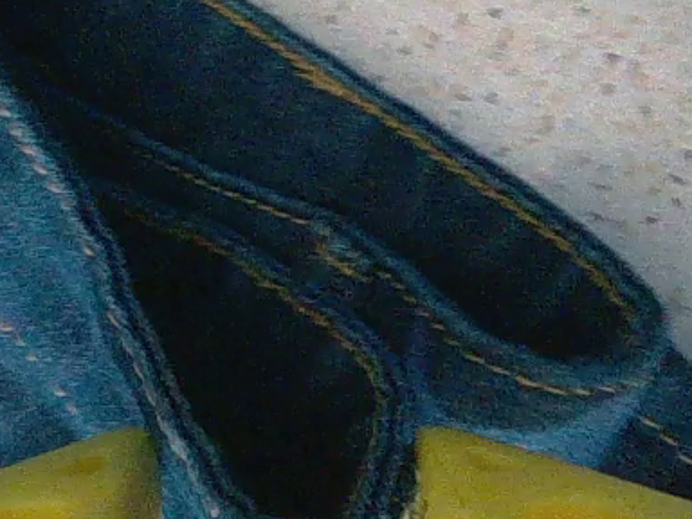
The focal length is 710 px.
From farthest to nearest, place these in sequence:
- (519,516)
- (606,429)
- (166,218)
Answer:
(166,218), (606,429), (519,516)

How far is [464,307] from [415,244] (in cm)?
1.4

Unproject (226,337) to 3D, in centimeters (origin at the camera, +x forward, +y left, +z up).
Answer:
(12.9, 2.2, -1.4)

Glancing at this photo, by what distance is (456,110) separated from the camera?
0.440 feet

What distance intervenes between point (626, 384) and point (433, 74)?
0.210 ft

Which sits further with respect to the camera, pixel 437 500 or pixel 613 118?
pixel 613 118

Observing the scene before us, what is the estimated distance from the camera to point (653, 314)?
0.395 feet

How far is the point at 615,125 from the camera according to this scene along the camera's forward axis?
4.96 inches

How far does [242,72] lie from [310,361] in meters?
0.059

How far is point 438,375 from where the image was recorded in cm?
11.2

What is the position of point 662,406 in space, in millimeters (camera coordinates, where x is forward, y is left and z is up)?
(121, -50, -23)

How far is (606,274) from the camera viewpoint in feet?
0.404

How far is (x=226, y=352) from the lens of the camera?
0.128 meters

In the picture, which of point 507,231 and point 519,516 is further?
point 507,231

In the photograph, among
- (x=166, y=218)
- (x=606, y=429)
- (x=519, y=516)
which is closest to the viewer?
(x=519, y=516)

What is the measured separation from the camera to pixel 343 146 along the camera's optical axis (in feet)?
0.438

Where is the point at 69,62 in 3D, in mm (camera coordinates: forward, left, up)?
(146, 61, 43)

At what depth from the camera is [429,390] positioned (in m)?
0.113

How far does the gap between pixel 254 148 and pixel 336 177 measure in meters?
0.018

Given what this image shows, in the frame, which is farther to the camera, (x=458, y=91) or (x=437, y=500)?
(x=458, y=91)

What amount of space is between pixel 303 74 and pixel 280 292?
0.044 m

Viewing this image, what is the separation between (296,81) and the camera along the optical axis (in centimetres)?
13.7

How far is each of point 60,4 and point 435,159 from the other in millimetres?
88
